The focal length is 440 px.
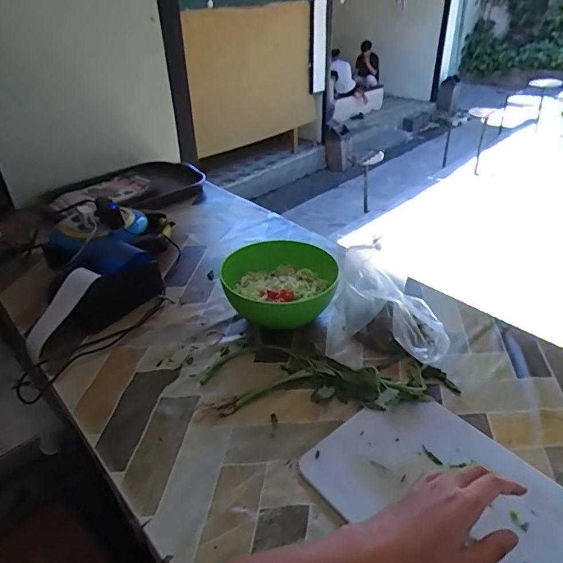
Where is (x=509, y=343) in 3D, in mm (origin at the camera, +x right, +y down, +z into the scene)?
(348, 95, 672)

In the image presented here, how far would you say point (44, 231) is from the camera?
87.2cm

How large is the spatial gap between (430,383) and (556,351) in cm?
20.7

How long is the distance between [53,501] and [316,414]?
0.537 metres

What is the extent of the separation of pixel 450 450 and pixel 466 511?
0.621 ft

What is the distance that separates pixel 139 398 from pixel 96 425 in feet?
0.198

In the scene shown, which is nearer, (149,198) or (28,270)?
(28,270)

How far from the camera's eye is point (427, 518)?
333 mm

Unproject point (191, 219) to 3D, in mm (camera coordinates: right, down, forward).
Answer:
(-214, -149, 1053)

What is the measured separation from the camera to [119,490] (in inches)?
19.31

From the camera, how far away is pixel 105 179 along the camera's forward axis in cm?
121.3

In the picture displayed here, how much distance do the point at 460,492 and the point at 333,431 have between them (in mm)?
211

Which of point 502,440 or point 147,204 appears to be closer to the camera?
point 502,440

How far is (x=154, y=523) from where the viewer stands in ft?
1.489

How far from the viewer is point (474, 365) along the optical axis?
63.6cm

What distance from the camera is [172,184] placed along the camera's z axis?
123.7 cm

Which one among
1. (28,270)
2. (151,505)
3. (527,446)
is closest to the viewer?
(151,505)

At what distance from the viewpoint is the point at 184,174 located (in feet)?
4.282

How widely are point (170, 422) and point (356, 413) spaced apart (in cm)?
23.7

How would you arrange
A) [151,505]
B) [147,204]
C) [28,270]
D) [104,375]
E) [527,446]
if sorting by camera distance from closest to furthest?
1. [151,505]
2. [527,446]
3. [104,375]
4. [28,270]
5. [147,204]

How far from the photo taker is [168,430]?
549mm

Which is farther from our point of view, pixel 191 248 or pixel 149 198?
pixel 149 198

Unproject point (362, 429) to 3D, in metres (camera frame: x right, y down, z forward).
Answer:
(0.099, 0.181, 0.540)
